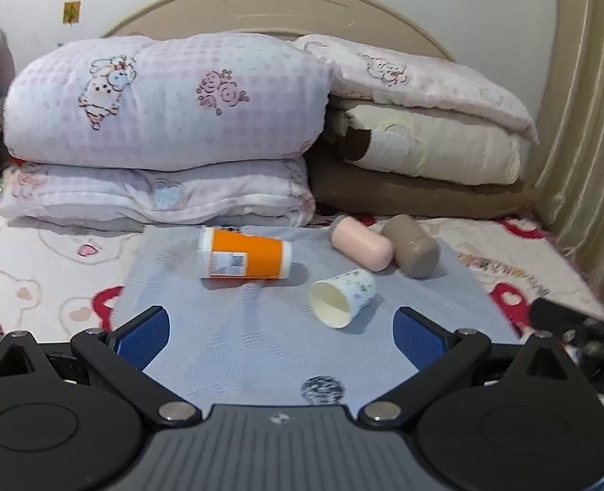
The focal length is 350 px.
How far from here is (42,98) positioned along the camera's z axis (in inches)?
17.17

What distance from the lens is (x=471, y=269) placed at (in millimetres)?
662

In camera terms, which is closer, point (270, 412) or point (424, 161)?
point (270, 412)

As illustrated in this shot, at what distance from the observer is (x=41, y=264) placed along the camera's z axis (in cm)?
48.0

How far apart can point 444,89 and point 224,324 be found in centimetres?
65.2

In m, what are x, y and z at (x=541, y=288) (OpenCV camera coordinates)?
(0.524, 0.100, 0.630)

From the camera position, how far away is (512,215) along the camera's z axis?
854mm

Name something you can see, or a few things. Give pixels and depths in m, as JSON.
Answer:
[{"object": "taupe capsule-shaped container", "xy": [410, 245], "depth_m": 0.558}, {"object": "cartoon-printed bedsheet", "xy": [15, 295], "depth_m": 0.413}, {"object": "pale blue-grey woven cloth", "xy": [255, 342], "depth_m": 0.428}, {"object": "white label", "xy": [228, 263], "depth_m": 0.483}, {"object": "beige headboard", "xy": [273, 6], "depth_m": 0.855}, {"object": "pale pink capsule-shaped container", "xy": [361, 243], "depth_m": 0.576}]

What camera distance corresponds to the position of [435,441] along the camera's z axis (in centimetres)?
5.2

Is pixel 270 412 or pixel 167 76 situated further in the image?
pixel 167 76

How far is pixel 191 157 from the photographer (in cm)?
55.8

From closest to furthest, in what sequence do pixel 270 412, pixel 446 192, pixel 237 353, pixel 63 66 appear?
pixel 270 412
pixel 237 353
pixel 63 66
pixel 446 192

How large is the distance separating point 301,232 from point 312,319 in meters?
0.201

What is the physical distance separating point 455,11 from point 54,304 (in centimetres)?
138.1

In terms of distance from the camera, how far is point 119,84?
47.5 cm

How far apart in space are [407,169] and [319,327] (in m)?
0.434

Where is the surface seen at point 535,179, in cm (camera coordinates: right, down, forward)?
(94.7, -24.9, 116.7)

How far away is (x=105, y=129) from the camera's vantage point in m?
0.486
